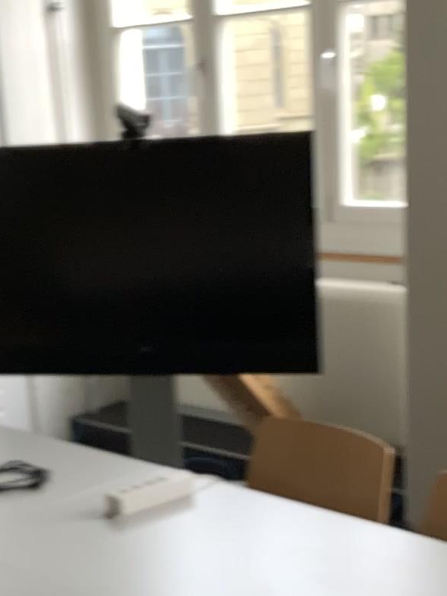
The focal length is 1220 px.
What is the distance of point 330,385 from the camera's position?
4.79 metres

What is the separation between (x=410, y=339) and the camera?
3.93m

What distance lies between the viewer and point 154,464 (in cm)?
406

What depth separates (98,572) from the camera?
2.21 meters

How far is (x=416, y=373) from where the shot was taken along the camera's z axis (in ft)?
12.9
